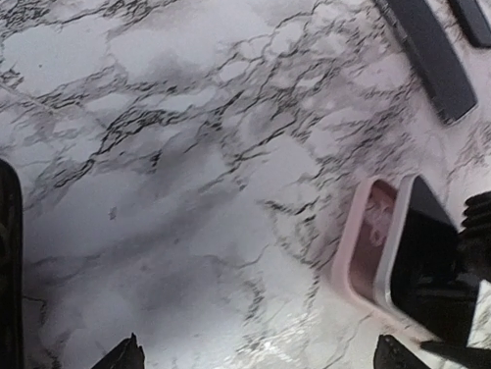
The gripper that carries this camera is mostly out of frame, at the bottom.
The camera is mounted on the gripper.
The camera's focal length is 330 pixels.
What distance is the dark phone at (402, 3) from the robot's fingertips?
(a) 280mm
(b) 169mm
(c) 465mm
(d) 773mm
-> (a) 280mm
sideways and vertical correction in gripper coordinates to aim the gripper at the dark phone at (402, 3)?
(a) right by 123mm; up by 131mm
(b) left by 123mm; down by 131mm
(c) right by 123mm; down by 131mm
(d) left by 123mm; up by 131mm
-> (a) right by 123mm; up by 131mm
